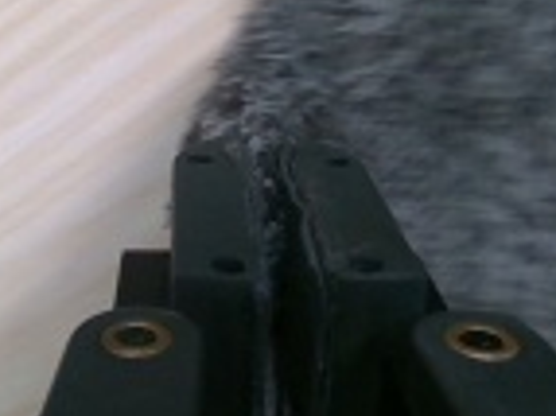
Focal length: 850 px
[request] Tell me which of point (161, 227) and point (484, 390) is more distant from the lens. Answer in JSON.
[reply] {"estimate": "point (161, 227)"}
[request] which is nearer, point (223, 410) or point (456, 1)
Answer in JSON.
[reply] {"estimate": "point (223, 410)"}
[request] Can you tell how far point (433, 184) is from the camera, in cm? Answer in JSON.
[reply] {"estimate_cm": 16.7}
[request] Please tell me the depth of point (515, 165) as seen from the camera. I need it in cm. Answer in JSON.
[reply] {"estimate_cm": 17.1}
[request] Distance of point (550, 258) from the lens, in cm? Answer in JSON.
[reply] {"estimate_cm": 16.2}
